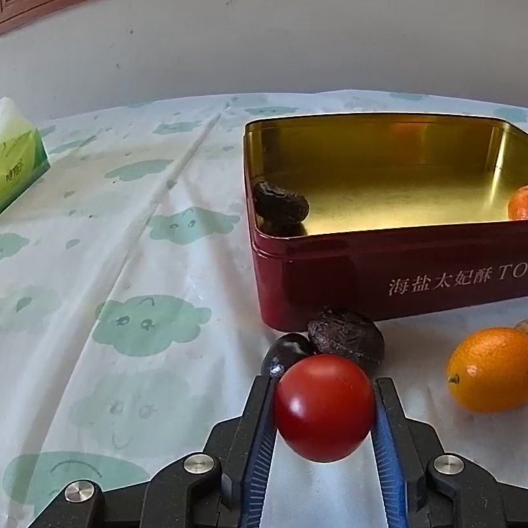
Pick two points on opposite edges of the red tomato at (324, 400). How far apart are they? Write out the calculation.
Real span ≈ 3.1 cm
Edges: (324, 354), (324, 462)
Span in the image = 462 - 354 = 108 px
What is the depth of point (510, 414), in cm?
15.0
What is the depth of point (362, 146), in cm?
31.8
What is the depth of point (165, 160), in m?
0.357
